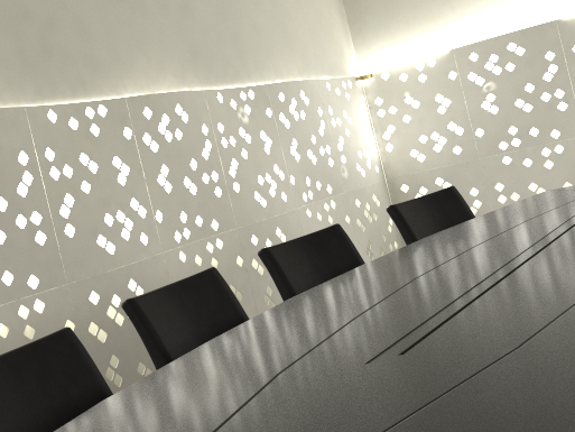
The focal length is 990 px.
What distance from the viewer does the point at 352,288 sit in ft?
8.06

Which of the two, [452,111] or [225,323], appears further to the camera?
[452,111]

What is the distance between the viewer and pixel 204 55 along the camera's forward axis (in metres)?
4.69

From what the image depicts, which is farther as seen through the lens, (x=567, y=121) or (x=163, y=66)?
(x=567, y=121)

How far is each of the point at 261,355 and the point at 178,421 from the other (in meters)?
0.40

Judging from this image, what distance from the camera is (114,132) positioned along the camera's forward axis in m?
3.91

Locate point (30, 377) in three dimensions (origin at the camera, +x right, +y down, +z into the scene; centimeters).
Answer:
(-53, 33, 202)

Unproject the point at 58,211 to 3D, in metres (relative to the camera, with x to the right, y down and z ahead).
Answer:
(-0.82, -0.02, 3.54)

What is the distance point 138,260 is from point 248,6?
1852 mm

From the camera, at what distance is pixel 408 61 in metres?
6.07

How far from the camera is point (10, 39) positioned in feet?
11.7

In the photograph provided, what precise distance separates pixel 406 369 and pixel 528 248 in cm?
106

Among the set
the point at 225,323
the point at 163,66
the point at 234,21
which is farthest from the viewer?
the point at 234,21

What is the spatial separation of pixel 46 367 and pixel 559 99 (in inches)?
163

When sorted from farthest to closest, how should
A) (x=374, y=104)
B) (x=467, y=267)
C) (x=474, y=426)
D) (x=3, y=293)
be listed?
(x=374, y=104) → (x=3, y=293) → (x=467, y=267) → (x=474, y=426)

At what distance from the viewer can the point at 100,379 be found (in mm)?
2148

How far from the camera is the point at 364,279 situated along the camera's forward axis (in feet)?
8.42

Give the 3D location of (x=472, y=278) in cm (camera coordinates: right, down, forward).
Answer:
(40, 13, 218)

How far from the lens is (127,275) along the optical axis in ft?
12.4

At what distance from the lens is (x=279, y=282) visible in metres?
3.03

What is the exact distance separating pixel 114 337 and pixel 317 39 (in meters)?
2.71

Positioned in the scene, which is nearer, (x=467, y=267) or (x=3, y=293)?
(x=467, y=267)

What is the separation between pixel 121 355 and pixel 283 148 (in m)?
1.72
